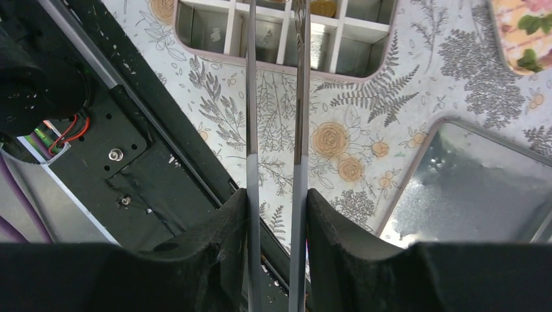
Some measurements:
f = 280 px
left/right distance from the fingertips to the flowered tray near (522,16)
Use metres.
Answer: Right by 0.245 m.
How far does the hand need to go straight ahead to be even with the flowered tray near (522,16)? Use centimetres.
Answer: 20.8 cm.
